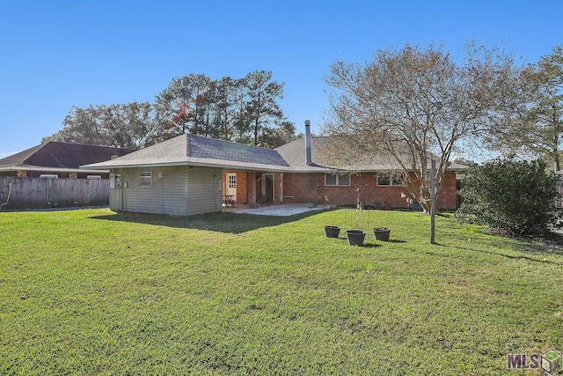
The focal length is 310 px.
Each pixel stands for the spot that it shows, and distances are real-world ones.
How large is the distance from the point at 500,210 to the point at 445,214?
5.72 metres

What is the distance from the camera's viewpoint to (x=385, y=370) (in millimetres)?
2623

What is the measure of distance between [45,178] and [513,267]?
68.3ft

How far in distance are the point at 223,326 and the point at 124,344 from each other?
0.95 meters

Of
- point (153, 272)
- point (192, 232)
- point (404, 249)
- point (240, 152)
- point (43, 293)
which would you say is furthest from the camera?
point (240, 152)

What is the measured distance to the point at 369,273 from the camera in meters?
5.18

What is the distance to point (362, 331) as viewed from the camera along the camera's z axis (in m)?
3.28

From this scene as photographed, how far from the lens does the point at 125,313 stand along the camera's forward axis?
3.64 metres

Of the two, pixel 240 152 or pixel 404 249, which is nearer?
pixel 404 249

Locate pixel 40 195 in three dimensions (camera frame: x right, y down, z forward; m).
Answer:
(-13.10, 0.43, 17.08)

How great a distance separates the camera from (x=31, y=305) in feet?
12.6

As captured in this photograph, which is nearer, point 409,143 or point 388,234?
point 388,234

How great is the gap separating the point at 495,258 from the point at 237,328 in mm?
5627

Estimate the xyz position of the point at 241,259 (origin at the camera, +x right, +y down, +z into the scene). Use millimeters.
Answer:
(-765, 1362, 5992)

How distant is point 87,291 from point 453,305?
4858mm

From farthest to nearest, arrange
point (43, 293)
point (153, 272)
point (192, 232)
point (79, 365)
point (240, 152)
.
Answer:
point (240, 152) > point (192, 232) > point (153, 272) > point (43, 293) > point (79, 365)

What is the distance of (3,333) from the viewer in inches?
126

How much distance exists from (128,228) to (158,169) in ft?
14.4

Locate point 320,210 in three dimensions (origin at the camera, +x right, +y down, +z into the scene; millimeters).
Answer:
(1877, 1097, 15039)

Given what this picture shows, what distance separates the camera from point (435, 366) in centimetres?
267

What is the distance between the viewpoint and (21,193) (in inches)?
642

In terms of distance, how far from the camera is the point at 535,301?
13.2 ft

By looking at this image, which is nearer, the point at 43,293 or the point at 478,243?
the point at 43,293
